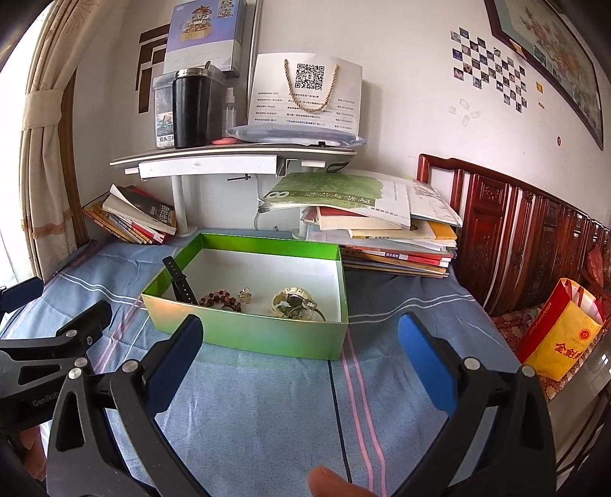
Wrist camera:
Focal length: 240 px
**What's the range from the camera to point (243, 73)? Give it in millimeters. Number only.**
470

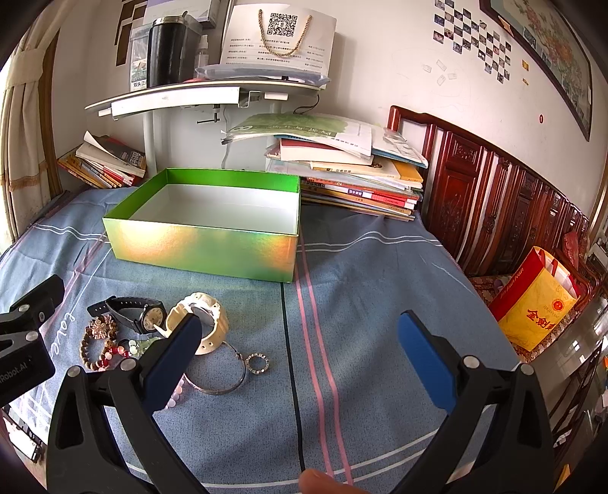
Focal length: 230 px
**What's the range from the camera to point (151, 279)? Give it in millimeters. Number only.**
262

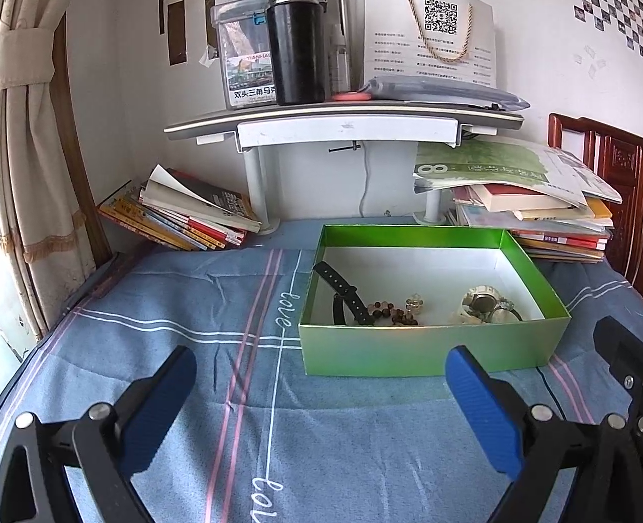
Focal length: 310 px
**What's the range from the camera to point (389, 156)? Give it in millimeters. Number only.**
597

